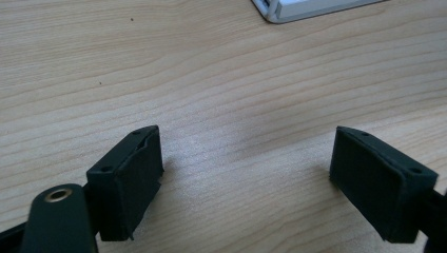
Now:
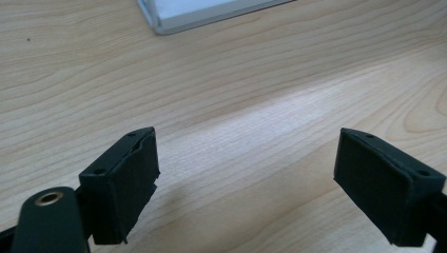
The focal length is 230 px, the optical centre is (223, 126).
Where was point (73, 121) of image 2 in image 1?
[187, 114]
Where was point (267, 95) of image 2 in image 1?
[409, 105]
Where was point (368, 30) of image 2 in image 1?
out of view
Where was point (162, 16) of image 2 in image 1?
[283, 2]
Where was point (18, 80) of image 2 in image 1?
[125, 62]
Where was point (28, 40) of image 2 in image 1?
[132, 20]
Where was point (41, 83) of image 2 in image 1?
[149, 68]
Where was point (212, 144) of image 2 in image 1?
hidden
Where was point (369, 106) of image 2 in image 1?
out of view
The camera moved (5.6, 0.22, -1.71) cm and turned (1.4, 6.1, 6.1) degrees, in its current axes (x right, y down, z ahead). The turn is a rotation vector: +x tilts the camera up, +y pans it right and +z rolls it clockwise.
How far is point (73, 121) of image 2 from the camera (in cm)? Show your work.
Same point in image 1: (187, 114)
Lens distortion: small
Corrected for the turn = (187, 114) rotated by (-1.4, -6.1, -6.1) degrees = (161, 125)
Parallax in x = 161 − 73 = 88 px
Pixels from centre = 161 − 223 = -62 px
Depth = (focal length × move right − pixels from centre × move ahead) / parallax = (230 × 5.6 − (-62) × (-1.71)) / 88 = (1288 − 106.02) / 88 = 1181.98 / 88 = 13.4 cm
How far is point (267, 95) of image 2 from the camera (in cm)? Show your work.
Same point in image 1: (409, 105)
Lens distortion: small
Corrected for the turn = (409, 105) rotated by (-1.4, -6.1, -6.1) degrees = (369, 95)
Parallax in x = 369 − 267 = 102 px
Pixels from centre = 369 − 223 = 146 px
Depth = (focal length × move right − pixels from centre × move ahead) / parallax = (230 × 5.6 − 146 × (-1.71)) / 102 = (1288 − (-249.66)) / 102 = 1537.66 / 102 = 15.1 cm
